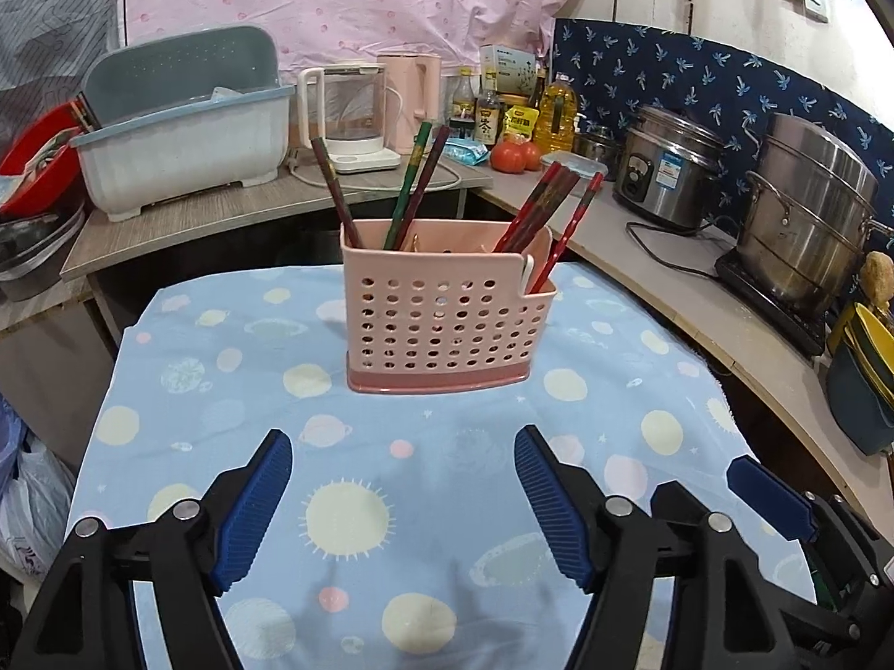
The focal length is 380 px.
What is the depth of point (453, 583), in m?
0.217
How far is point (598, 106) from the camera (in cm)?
96.5
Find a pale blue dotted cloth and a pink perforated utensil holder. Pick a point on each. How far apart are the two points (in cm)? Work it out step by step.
Pale blue dotted cloth: at (404, 596), depth ≈ 20.9 cm
Pink perforated utensil holder: at (442, 317), depth ≈ 30.8 cm
Gap in the image plane ≈ 19.1 cm
Depth gap = 30.8 - 20.9 = 9.9 cm
Straight-line distance = sqrt(gap in the image plane^2 + depth gap^2) = sqrt(19.1^2 + 9.9^2) = 21.5 cm
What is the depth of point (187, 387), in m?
0.336
